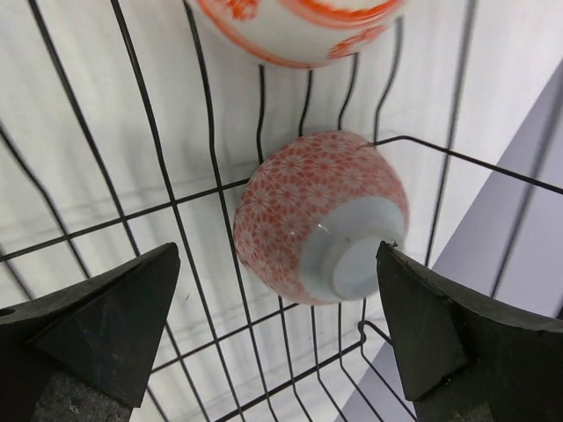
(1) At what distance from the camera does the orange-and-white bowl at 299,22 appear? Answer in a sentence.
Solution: The orange-and-white bowl at 299,22 appears at a camera distance of 120 mm.
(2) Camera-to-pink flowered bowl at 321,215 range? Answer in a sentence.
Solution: The camera sees the pink flowered bowl at 321,215 at a depth of 171 mm.
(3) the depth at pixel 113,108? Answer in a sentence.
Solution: In this image, the depth of pixel 113,108 is roughly 161 mm.
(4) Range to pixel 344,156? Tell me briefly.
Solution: The photo places pixel 344,156 at a depth of 185 mm.
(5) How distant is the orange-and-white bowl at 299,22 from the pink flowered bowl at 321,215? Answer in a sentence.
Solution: The distance of the pink flowered bowl at 321,215 from the orange-and-white bowl at 299,22 is about 86 mm.
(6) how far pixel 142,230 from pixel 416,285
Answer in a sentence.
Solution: The segment joining pixel 142,230 and pixel 416,285 has a length of 155 mm.
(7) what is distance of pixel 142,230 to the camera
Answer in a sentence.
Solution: Seen from the camera, pixel 142,230 lies at a depth of 197 mm.
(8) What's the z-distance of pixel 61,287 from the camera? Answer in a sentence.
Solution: Seen from the camera, pixel 61,287 lies at a depth of 192 mm.
